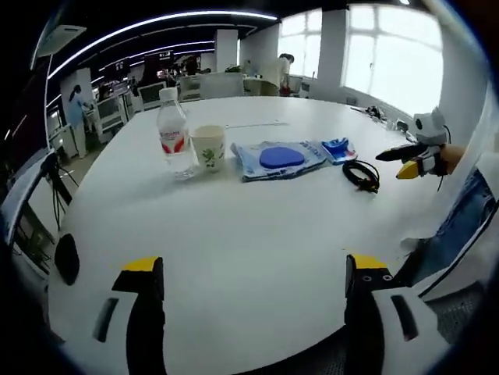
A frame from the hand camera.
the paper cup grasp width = 2 inches
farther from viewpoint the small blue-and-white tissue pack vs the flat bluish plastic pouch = the small blue-and-white tissue pack
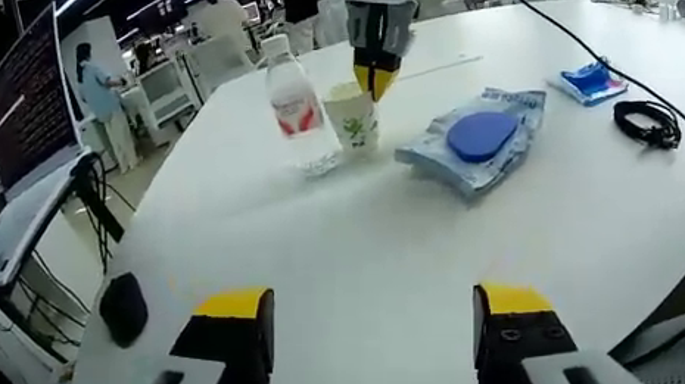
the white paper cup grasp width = 2 inches
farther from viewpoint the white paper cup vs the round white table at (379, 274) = the white paper cup
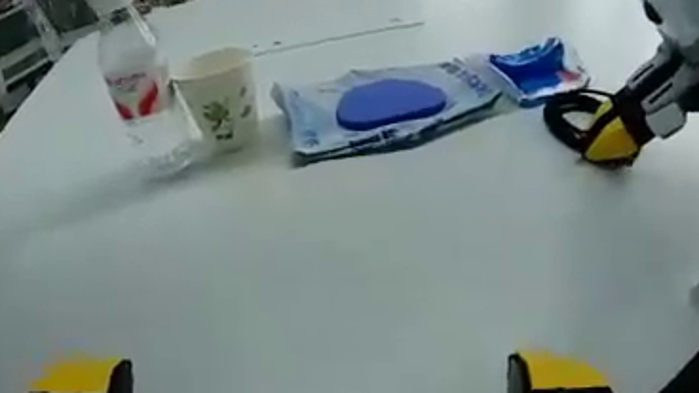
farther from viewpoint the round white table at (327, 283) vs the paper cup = the paper cup
